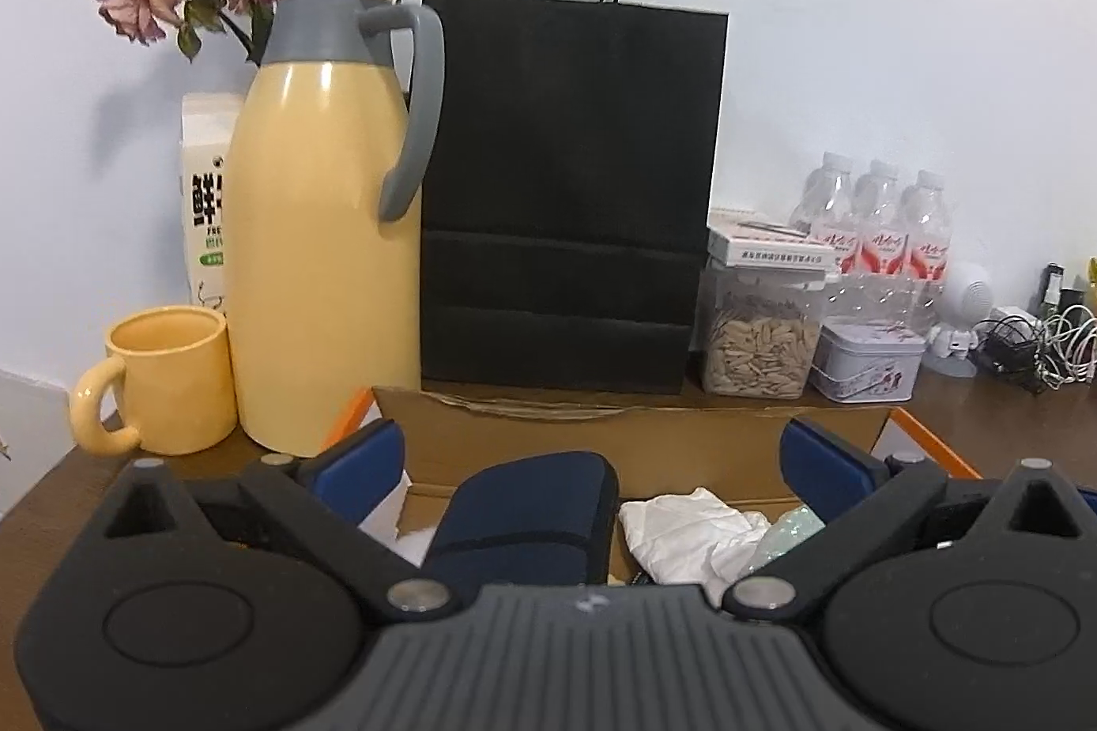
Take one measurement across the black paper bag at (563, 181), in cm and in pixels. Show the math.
Real size ≈ 32.8 cm
Opposite edges: (549, 389), (577, 1)
Size in the image = sqrt((577 - 549)^2 + (389 - 1)^2) = 389 px
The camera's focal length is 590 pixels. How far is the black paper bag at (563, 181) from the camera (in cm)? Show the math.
Depth = focal length * real size / size in the image = 590 * 32.8 / 389 = 49.7 cm
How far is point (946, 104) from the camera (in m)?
0.594
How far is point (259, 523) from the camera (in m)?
0.079
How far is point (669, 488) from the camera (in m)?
0.344
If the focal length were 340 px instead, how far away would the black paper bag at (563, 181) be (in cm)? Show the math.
Depth = focal length * real size / size in the image = 340 * 32.8 / 389 = 28.7 cm
